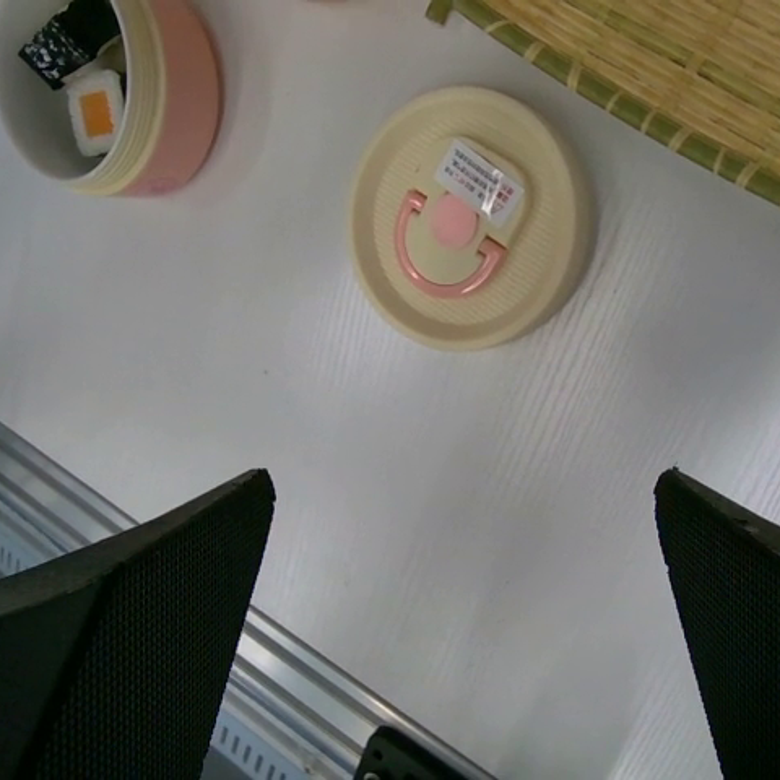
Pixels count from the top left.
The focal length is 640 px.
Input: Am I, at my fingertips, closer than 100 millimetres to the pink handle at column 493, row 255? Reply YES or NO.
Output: NO
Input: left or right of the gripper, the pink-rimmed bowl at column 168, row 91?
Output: left
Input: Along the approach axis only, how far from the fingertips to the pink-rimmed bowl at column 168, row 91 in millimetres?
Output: 232
